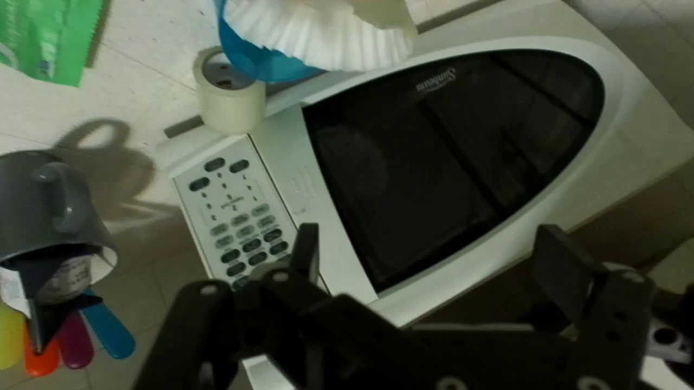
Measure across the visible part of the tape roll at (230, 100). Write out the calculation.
True size ≈ 6.9 cm
Opposite edges: (192, 69), (259, 123)
Size in the image = √((259 − 192)² + (123 − 69)²) = 86 px
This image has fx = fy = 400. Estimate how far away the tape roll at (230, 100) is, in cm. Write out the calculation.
Depth = focal length × true size ÷ size in the image = 400 × 6.9 ÷ 86 = 32.1 cm
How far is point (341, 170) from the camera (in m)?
0.361
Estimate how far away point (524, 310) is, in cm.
71.8
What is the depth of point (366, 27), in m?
0.258
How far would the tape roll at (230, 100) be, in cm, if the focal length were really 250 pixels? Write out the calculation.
Depth = focal length × true size ÷ size in the image = 250 × 6.9 ÷ 86 = 20.1 cm
